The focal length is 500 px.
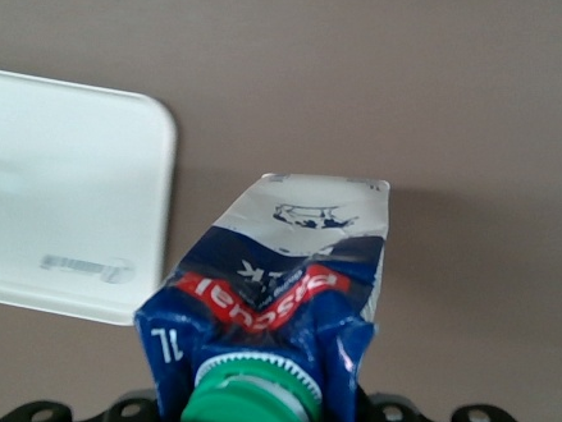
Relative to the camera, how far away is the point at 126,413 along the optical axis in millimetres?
119

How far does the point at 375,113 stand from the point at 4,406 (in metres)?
0.488

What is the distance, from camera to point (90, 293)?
492mm

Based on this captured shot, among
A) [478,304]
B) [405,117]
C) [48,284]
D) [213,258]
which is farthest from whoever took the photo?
[48,284]

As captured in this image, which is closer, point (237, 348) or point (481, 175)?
point (237, 348)

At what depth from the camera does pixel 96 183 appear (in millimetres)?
462

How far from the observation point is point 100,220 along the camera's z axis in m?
0.471

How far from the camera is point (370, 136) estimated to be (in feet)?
1.396

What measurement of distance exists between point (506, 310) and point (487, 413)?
38.2cm

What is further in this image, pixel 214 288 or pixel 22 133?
pixel 22 133

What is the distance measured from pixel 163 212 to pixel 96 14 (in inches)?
7.17

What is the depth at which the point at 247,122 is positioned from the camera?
0.436 meters

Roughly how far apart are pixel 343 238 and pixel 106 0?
13.92 inches

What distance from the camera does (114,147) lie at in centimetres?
45.0

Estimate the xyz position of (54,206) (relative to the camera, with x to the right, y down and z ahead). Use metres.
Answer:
(-0.213, -0.005, 0.476)

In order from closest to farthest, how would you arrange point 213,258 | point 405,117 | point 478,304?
point 213,258
point 405,117
point 478,304

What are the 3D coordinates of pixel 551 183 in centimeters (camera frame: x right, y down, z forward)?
(23.4, -2.4, 41.6)

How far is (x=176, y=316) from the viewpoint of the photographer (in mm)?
124

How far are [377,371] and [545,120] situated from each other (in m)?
0.277

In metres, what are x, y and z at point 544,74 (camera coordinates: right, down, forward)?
(0.219, -0.113, 0.395)

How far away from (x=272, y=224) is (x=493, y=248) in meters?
0.311

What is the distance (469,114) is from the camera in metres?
0.411

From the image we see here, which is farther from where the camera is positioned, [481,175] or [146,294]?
[146,294]
